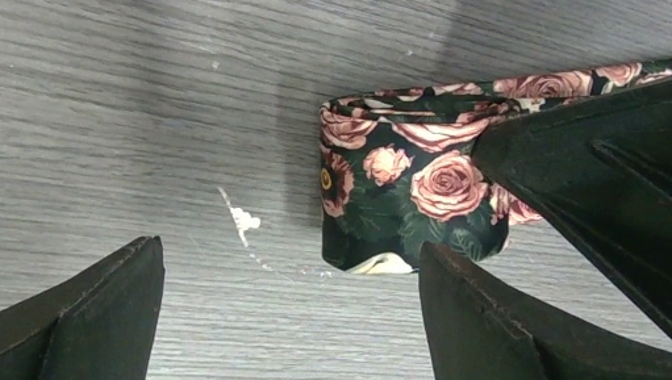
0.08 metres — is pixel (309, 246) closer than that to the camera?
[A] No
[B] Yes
[A] No
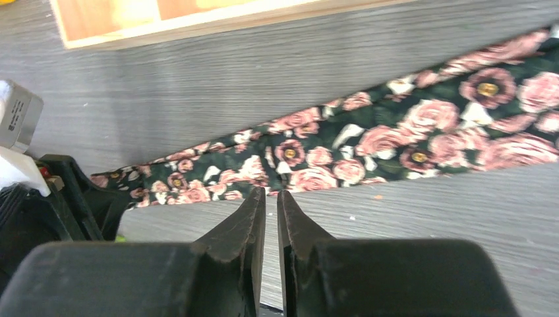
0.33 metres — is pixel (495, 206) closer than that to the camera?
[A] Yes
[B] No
[A] Yes
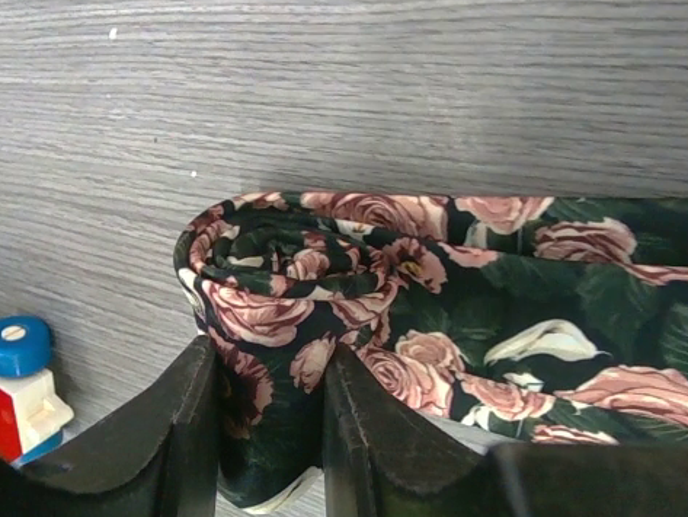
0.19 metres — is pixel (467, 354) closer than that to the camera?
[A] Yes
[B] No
[A] Yes
